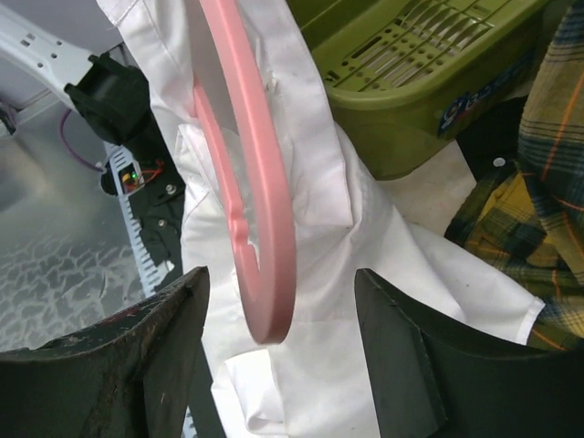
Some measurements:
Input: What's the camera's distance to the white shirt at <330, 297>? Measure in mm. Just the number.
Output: 292
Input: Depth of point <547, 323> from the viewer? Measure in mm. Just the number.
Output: 292
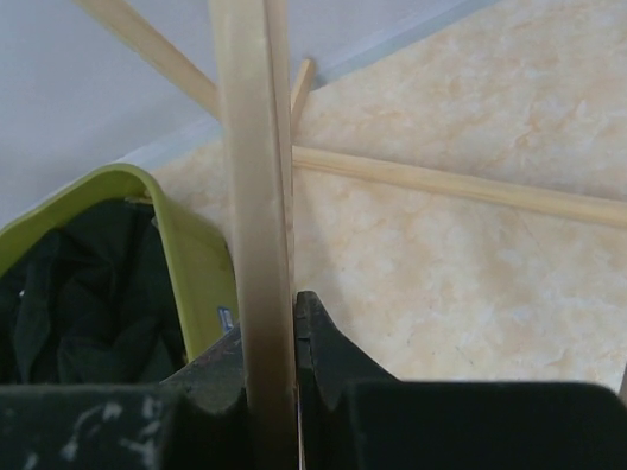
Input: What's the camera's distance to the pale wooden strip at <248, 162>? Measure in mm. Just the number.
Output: 68
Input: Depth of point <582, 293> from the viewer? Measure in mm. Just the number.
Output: 445
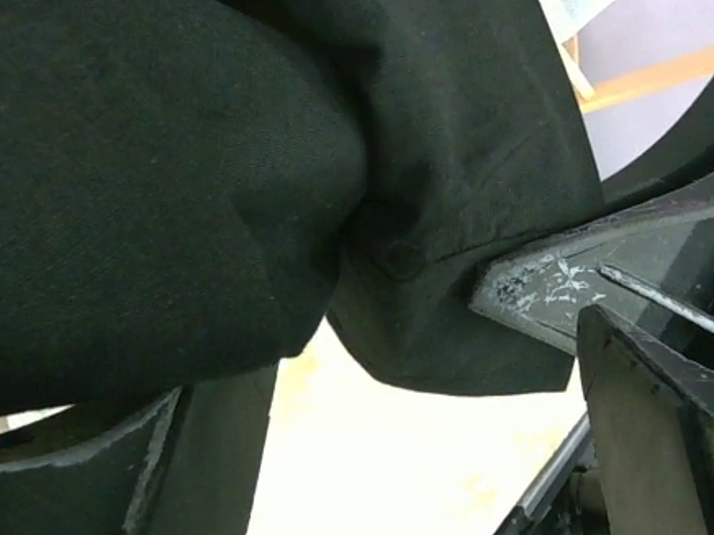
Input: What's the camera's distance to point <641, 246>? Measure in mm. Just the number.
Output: 154
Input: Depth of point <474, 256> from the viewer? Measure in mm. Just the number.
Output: 141
